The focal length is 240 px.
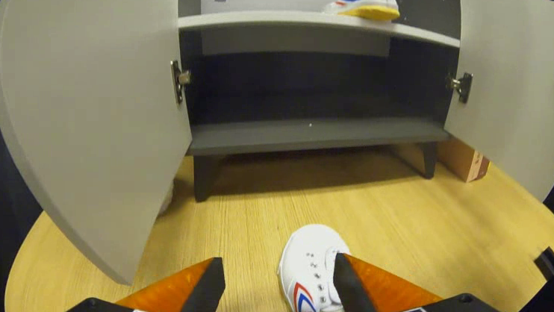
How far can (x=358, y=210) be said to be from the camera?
37.6 centimetres

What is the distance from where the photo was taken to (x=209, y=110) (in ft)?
1.483

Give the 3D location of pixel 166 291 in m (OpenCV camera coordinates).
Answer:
(-0.056, 0.079, 0.094)

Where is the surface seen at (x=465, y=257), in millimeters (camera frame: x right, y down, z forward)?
(298, 183, 256)

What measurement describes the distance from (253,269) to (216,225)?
0.103m

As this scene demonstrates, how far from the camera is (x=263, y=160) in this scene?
0.517 m

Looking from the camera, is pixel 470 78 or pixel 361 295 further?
pixel 470 78

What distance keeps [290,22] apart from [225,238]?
35.6cm

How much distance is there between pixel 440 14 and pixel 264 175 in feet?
1.725

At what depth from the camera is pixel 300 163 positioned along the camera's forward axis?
0.505 meters

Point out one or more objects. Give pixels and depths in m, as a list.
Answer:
- shoe (363, 0): 0.258 m
- wooden floor (382, 217): 0.359 m
- small cardboard box (464, 159): 0.427 m

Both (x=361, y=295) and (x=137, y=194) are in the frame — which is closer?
(x=361, y=295)

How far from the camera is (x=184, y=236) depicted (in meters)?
0.323

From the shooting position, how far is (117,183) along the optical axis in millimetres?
153

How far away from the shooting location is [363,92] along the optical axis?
579 millimetres

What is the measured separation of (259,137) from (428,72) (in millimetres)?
414

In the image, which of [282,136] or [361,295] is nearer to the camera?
[361,295]

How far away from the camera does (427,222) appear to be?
340 millimetres
